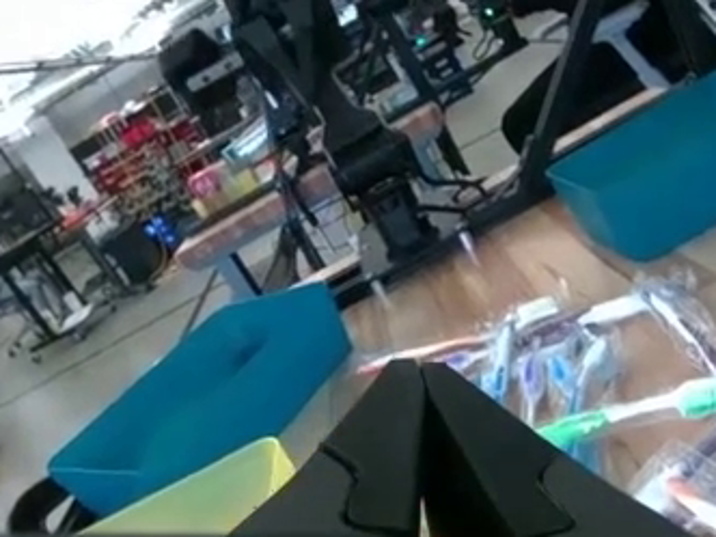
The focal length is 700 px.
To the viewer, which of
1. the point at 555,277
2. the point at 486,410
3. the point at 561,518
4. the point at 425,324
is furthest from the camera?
the point at 425,324

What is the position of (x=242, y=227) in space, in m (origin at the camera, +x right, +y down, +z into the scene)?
(-0.309, -0.109, 1.881)

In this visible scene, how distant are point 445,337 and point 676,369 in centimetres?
23.3

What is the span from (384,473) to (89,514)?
659 millimetres

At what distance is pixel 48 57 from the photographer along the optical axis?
4.79m

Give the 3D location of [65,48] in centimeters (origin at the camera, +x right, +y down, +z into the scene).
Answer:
(-200.1, -150.5, 480.2)

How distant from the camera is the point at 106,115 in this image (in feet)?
16.60

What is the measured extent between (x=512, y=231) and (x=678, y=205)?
0.25 m

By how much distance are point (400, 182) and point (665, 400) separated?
44.6cm

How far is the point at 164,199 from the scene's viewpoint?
5.37 metres

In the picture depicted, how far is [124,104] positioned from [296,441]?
4.92 m

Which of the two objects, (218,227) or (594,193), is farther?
(218,227)

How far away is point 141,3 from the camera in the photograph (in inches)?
188.54

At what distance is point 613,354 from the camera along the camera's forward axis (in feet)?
1.46

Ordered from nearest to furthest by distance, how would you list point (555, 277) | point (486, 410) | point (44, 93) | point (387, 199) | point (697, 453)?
point (486, 410), point (697, 453), point (555, 277), point (387, 199), point (44, 93)

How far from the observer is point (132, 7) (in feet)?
15.72

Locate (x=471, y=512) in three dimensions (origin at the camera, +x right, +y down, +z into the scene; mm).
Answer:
(13, 27, 76)

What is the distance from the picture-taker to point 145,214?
5.36m

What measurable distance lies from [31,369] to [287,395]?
545.4 centimetres

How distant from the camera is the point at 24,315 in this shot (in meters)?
5.34

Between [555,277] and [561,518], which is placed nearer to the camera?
[561,518]

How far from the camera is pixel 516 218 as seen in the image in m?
0.79

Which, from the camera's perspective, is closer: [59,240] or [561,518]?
[561,518]
